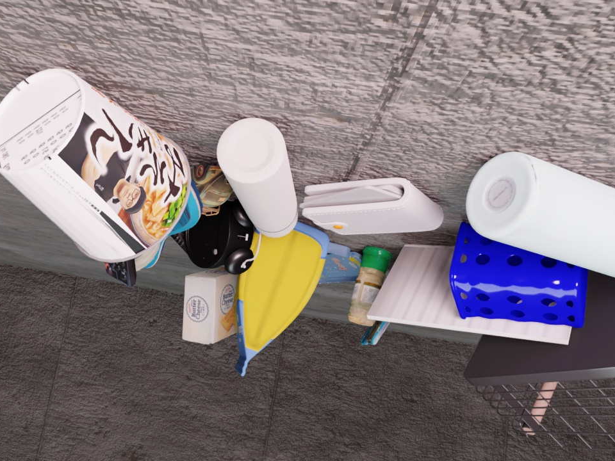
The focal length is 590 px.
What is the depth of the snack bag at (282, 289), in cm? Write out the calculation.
Edge pixels: (318, 229), (239, 373)
Actual size ~ 22.4 cm
Apparent size = sqrt((318 - 239)**2 + (373 - 229)**2) = 164 px
Distance from the camera = focal length * actual size / apparent size = 590 * 22.4 / 164 = 80.6 cm
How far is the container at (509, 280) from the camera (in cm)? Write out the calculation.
Edge pixels: (448, 274), (588, 274)
Actual size ~ 14.2 cm
Apparent size = 588 - 448 = 140 px
Distance from the camera = focal length * actual size / apparent size = 590 * 14.2 / 140 = 59.8 cm
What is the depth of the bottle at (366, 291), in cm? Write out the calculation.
Edge pixels: (378, 247), (358, 324)
Actual size ~ 11.5 cm
Apparent size = sqrt((378 - 358)**2 + (324 - 247)**2) = 80 px
Distance from the camera = focal length * actual size / apparent size = 590 * 11.5 / 80 = 84.8 cm
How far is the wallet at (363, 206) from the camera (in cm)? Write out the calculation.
Edge pixels: (301, 214), (441, 208)
Actual size ~ 13.5 cm
Apparent size = sqrt((441 - 301)**2 + (214 - 208)**2) = 140 px
Distance from the camera = focal length * actual size / apparent size = 590 * 13.5 / 140 = 56.9 cm
